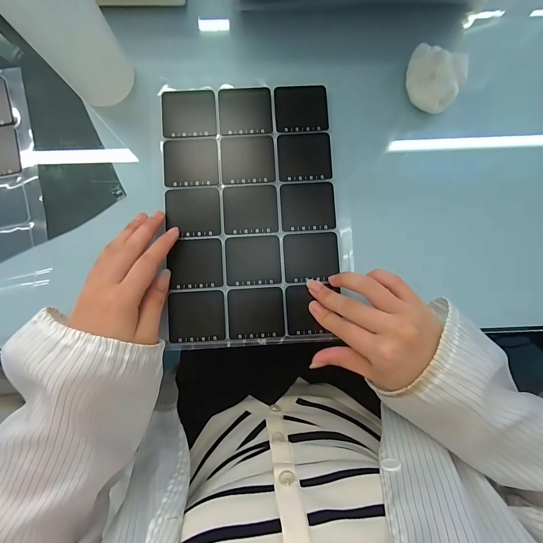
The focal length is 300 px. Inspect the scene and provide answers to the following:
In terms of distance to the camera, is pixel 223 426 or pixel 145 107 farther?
pixel 223 426

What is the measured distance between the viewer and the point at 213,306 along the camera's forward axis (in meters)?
0.302

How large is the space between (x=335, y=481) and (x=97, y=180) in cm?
36.5

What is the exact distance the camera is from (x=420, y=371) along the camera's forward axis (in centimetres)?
23.1

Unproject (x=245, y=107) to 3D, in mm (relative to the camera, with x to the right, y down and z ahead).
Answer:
(-27, -174, 319)

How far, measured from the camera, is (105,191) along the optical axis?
12.27 inches

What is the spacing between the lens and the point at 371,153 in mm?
546

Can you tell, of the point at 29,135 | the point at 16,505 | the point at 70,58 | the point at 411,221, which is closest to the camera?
the point at 16,505

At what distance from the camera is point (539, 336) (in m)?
0.749

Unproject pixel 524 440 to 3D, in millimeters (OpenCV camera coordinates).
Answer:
(197, 132, 235)

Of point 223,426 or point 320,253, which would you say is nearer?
point 320,253

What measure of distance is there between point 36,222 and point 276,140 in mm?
258

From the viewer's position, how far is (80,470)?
0.242 metres

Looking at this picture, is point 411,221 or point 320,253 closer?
point 320,253

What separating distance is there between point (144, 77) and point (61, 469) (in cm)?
37.2

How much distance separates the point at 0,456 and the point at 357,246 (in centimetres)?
56.5

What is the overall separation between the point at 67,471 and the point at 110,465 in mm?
38

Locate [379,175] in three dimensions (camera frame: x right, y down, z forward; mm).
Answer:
(196, -175, 547)

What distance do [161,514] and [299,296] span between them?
0.217 meters

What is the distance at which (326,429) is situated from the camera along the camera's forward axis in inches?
14.58

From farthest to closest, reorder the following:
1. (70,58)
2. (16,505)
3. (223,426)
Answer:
(223,426)
(70,58)
(16,505)

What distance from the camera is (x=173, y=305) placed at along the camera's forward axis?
30.1 centimetres

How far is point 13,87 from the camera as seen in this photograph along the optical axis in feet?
1.025
